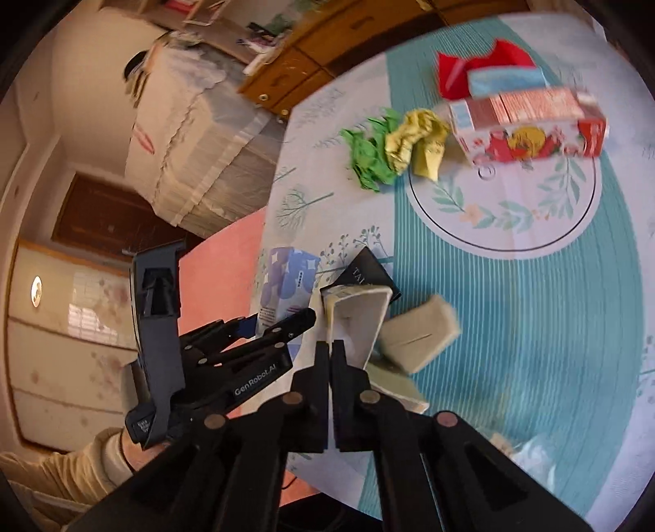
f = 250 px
distance from camera to the spot at x=279, y=266?

8.5 inches

What depth does the camera see the spot at x=210, y=162 at?

44.5 inches

Give me the range from the camera to the spot at x=220, y=174.

48.5 inches

What's the depth to the spot at x=335, y=124?

13.3 inches

